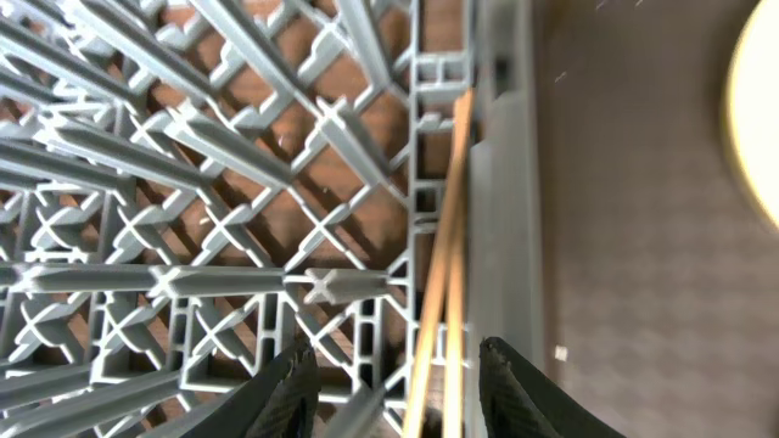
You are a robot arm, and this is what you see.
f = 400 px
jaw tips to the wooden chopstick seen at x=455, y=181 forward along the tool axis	3.8 inches.
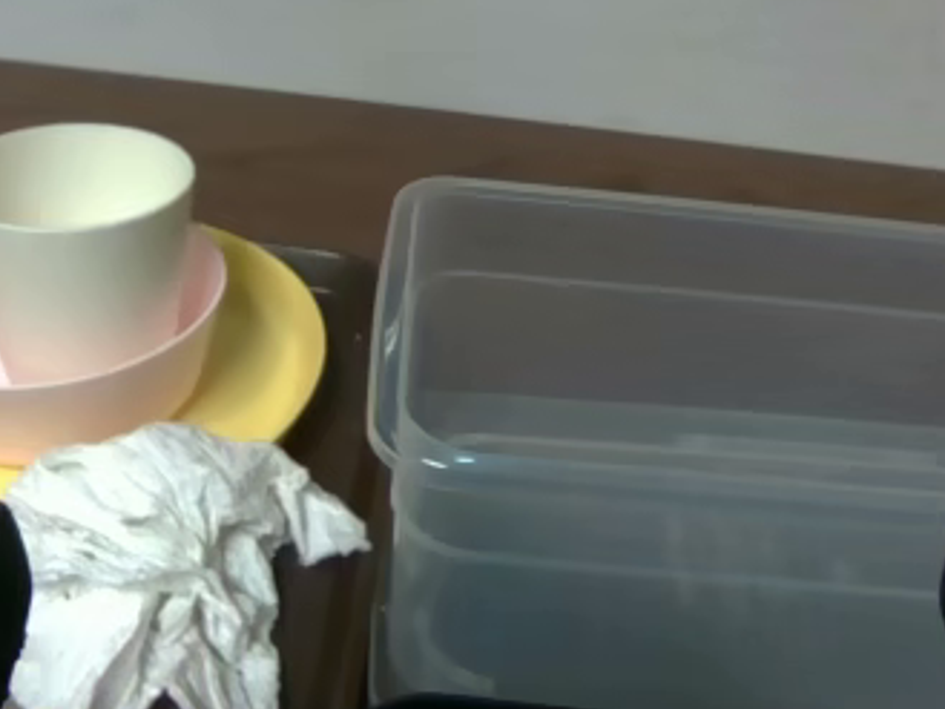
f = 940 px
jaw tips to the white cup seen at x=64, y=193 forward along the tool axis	8.9 inches.
